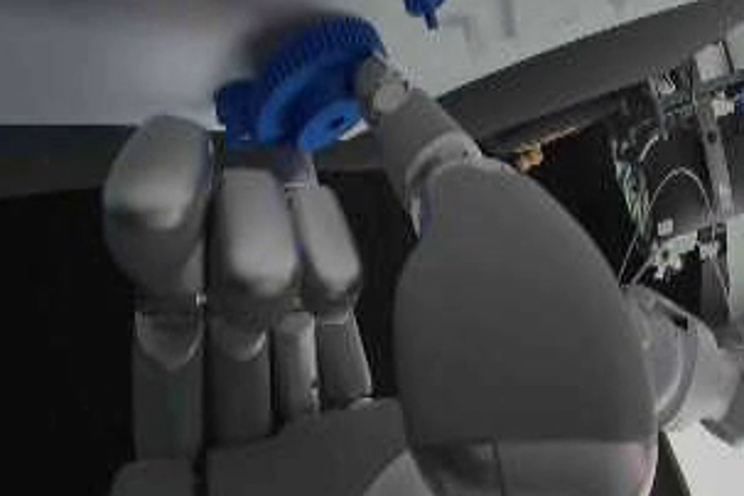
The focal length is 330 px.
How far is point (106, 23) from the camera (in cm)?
7.2
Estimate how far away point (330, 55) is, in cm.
11.4
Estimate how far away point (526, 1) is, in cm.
12.4
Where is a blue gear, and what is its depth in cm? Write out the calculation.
Location: (303, 96)
Edges: (239, 144), (379, 39)
Apparent span = √((379 − 239)² + (144 − 39)²) = 175 px
Physical span ≈ 7.1 cm
Depth = focal length × physical span ÷ apparent span = 330 × 7.1 ÷ 175 = 13.4 cm
